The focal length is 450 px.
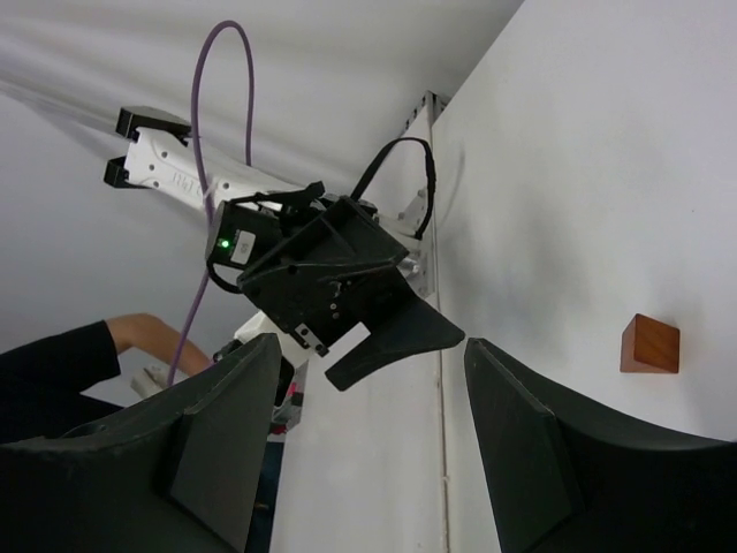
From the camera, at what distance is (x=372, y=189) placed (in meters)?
0.935

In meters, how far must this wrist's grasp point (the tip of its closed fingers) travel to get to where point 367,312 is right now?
0.219

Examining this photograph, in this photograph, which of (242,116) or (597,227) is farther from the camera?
(242,116)

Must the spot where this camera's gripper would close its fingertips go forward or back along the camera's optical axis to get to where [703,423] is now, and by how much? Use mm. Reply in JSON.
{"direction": "forward", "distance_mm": 112}

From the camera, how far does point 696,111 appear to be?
324mm

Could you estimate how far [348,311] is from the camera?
37.1cm

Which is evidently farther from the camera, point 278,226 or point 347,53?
point 347,53

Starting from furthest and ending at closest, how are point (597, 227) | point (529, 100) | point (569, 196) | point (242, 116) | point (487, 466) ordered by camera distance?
point (242, 116) → point (529, 100) → point (569, 196) → point (597, 227) → point (487, 466)

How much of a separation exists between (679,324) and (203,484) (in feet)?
1.009

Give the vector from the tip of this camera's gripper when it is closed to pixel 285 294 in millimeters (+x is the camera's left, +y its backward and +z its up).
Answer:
(63, -174, 13)

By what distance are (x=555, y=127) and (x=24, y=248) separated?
4.644 feet

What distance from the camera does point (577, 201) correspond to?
40.6 cm

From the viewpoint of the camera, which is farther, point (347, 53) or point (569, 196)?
point (347, 53)

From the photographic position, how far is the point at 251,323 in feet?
1.195

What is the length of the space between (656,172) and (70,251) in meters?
1.425

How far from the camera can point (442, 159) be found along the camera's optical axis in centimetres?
69.6

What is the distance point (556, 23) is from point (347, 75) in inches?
16.44

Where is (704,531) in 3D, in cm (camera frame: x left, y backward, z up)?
(-3.4, -4.6, -2.6)

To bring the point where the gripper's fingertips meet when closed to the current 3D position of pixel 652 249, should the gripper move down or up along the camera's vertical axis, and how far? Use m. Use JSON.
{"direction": "up", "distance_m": 0.045}

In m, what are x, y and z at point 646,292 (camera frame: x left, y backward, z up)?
(-0.191, -0.319, -0.007)

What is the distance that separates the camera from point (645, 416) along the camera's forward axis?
29.3cm

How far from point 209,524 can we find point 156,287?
4.786ft

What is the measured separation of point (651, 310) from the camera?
0.311 m

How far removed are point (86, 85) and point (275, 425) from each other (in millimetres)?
838

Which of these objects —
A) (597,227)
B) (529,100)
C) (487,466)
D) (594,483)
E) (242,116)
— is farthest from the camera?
(242,116)

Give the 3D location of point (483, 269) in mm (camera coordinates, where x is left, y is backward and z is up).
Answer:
(-120, -513, 15)

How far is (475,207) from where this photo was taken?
0.565m
